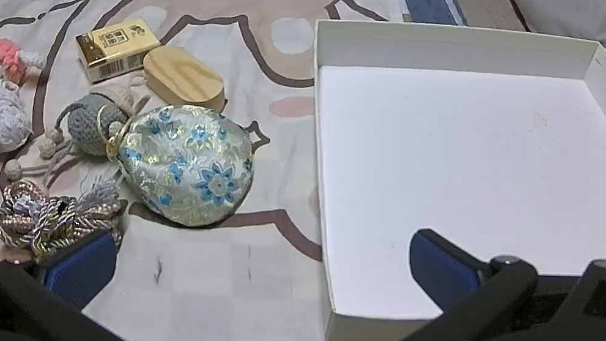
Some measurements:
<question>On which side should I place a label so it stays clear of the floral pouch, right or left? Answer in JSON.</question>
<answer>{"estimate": "right"}</answer>
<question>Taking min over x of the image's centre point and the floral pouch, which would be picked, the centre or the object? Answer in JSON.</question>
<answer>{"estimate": "the object"}</answer>
